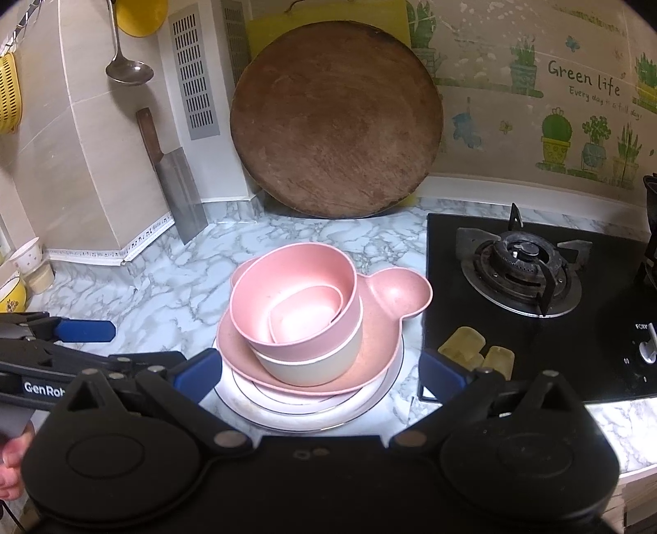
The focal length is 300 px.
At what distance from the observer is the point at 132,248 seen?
47.9cm

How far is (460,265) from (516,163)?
0.32 meters

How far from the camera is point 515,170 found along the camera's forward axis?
524mm

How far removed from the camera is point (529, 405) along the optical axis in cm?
6.2

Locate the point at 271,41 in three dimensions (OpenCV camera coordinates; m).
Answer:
(-0.101, -0.478, 0.474)

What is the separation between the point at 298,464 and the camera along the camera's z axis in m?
0.05

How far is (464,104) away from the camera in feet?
1.59

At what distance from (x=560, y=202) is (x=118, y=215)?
2.935 ft

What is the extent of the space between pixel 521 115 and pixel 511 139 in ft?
0.19

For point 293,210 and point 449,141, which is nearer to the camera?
point 449,141

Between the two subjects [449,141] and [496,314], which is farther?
[449,141]

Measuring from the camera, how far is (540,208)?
0.54 metres

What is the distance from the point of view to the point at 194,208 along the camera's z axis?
0.61 meters

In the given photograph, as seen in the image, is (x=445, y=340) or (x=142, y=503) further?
(x=445, y=340)

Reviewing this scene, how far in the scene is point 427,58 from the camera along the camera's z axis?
17.71 inches

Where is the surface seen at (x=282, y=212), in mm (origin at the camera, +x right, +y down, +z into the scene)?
(-83, -141, 646)

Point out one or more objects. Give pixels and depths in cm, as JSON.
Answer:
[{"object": "cleaver", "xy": [180, 193], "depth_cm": 56.3}, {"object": "black gas hob", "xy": [460, 246], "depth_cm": 39.6}, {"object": "white plate", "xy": [369, 404], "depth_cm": 24.1}, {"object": "round wooden board", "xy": [336, 119], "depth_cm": 45.9}]

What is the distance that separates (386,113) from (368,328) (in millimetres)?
347
